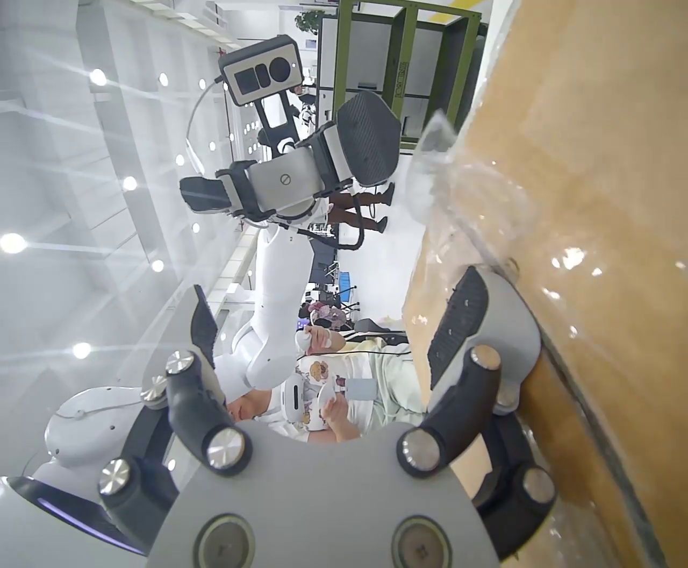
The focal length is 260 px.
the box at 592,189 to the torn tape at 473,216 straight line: 5 centimeters
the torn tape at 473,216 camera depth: 10 centimeters
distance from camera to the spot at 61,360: 312 centimeters
